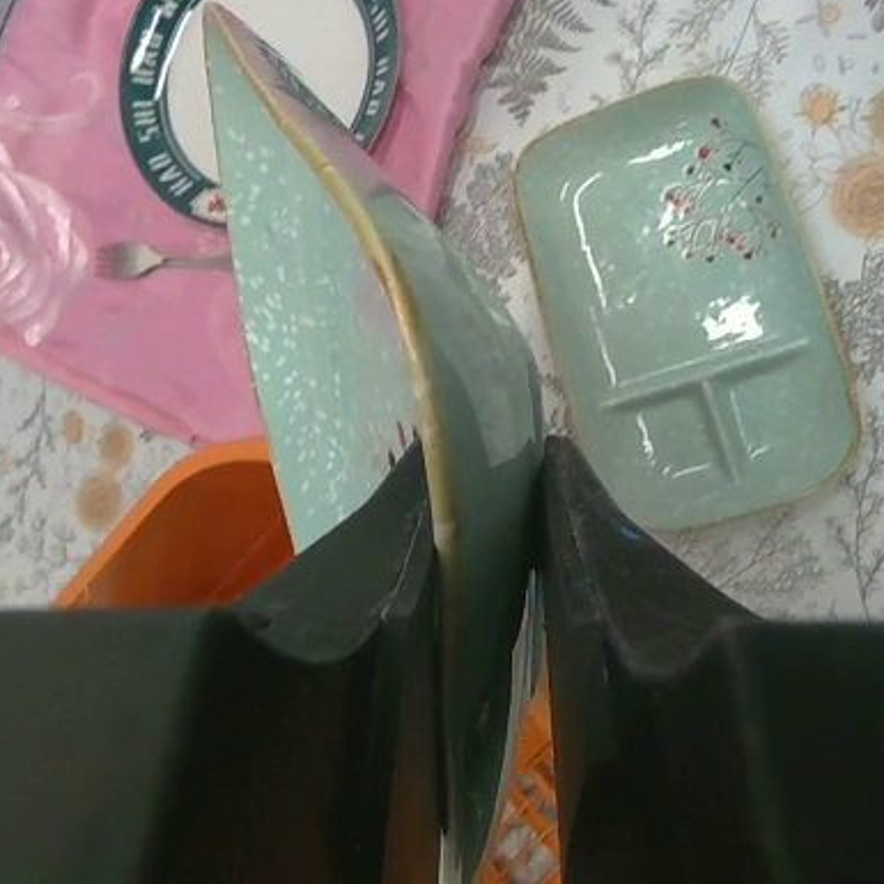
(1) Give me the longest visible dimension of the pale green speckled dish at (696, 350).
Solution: 8.6 inches
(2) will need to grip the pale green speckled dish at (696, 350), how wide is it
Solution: 5.4 inches
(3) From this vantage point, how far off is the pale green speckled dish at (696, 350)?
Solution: 18.2 inches
